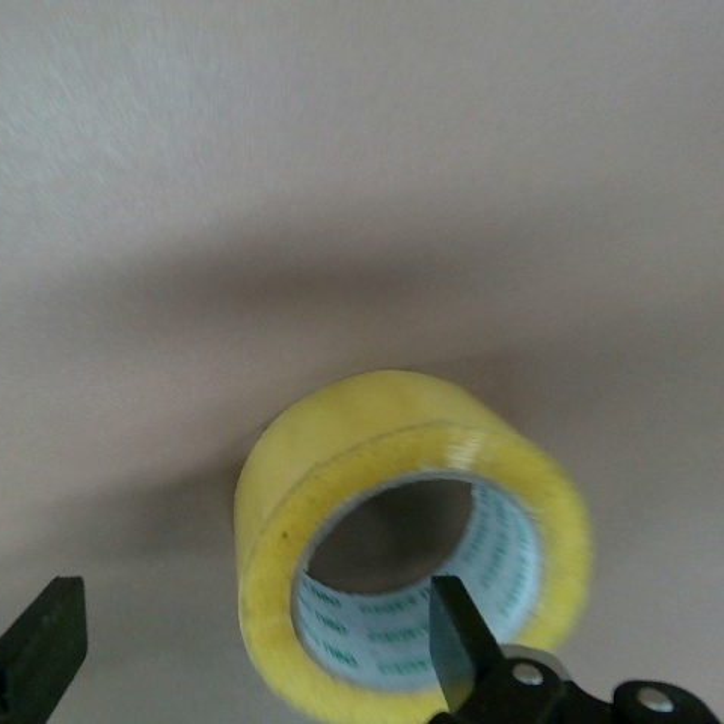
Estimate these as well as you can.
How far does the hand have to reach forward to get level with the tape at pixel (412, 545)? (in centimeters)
5.5 centimeters in the pointing direction.
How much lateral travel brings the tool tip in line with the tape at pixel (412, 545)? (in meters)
About 0.054 meters to the right, I think.
